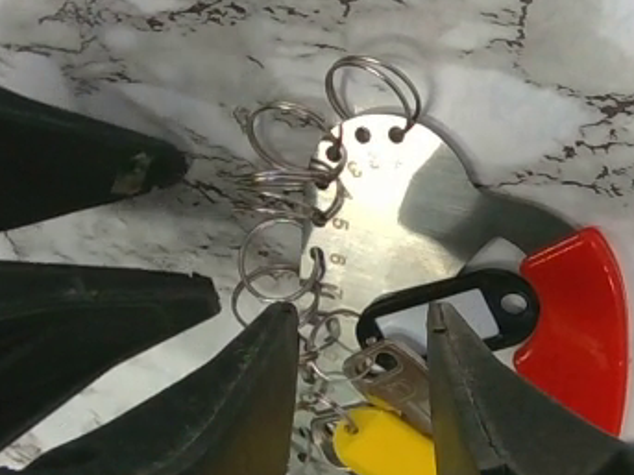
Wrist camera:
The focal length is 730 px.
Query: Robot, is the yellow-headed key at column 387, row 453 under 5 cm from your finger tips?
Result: Nope.
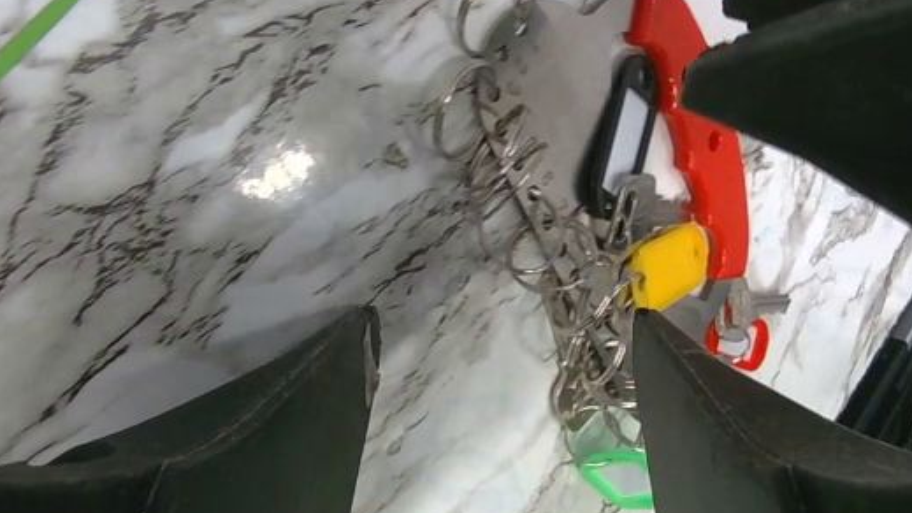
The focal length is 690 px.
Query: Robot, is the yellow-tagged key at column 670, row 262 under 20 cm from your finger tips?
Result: Yep.
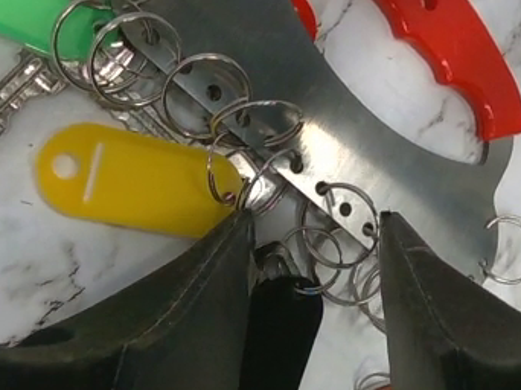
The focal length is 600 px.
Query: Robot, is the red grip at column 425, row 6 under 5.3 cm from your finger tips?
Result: Nope.
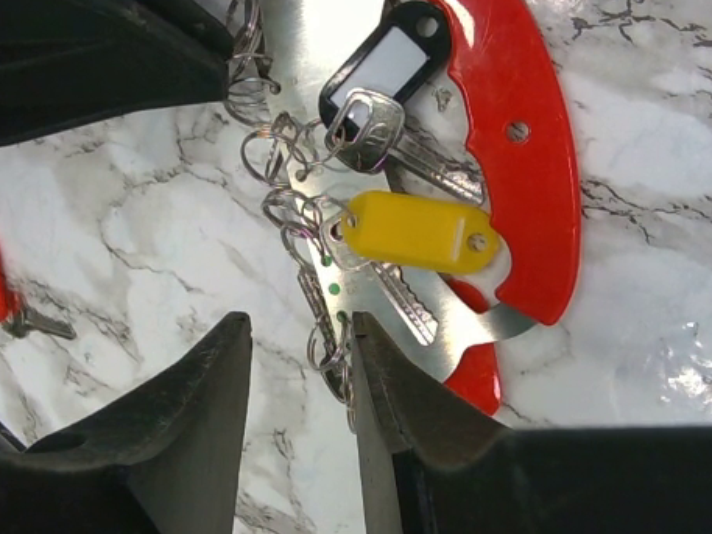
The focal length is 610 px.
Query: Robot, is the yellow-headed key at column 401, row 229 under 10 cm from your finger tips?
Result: Yep.
